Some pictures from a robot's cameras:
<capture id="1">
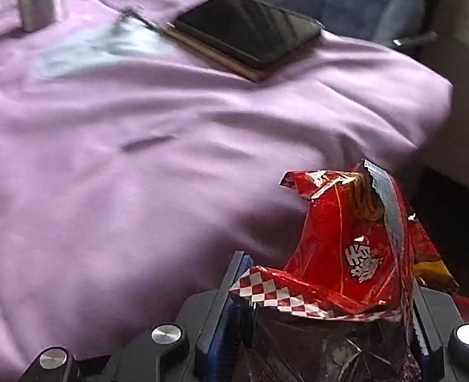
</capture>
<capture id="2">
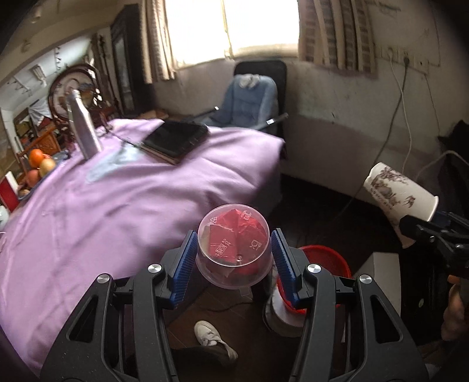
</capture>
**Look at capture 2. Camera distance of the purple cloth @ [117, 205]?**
about 0.201 meters

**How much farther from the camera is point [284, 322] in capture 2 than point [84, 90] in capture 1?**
0.134 meters

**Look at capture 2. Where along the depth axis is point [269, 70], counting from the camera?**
about 0.751 meters

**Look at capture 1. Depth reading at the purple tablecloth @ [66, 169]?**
about 0.228 meters

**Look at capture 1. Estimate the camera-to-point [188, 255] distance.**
about 0.180 meters

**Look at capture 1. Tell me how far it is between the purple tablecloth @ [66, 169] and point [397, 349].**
about 0.212 meters

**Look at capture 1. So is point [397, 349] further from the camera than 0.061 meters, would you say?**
yes

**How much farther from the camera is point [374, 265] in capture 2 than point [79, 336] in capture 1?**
0.354 meters

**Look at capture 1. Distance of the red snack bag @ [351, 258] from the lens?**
about 0.096 meters

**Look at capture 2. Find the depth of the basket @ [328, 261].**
about 0.465 meters

